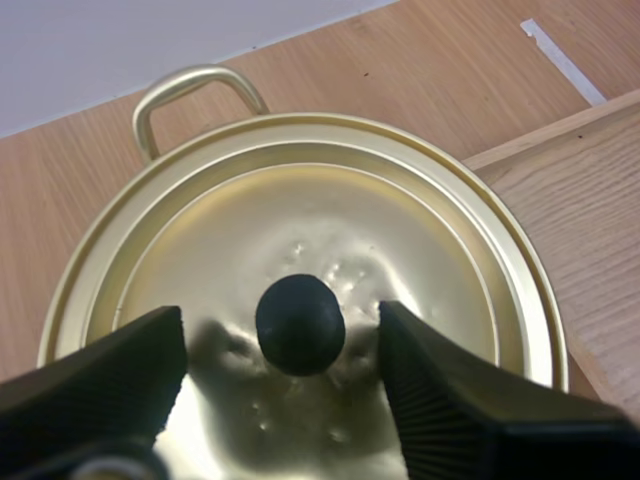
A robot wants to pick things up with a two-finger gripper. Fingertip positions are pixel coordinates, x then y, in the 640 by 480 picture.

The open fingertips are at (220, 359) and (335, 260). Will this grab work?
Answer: Yes

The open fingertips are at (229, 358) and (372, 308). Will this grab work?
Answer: Yes

